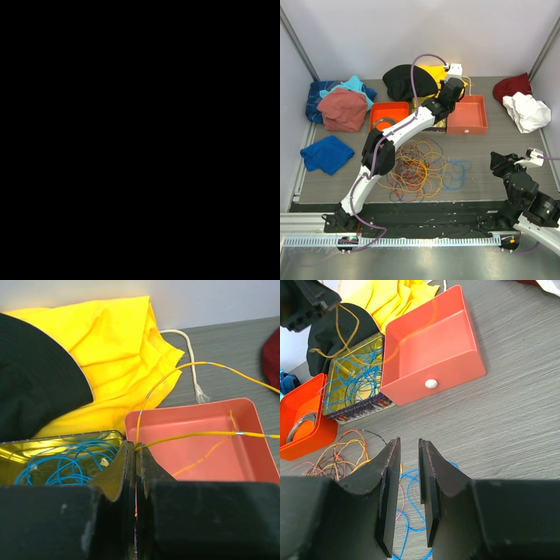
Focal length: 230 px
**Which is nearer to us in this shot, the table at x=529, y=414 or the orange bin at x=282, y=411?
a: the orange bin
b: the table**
b: the table

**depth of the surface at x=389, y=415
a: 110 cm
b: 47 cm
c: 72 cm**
b: 47 cm

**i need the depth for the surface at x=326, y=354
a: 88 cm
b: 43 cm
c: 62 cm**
c: 62 cm

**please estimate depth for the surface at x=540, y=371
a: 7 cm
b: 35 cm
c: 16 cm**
b: 35 cm

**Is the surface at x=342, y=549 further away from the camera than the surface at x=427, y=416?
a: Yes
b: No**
b: No

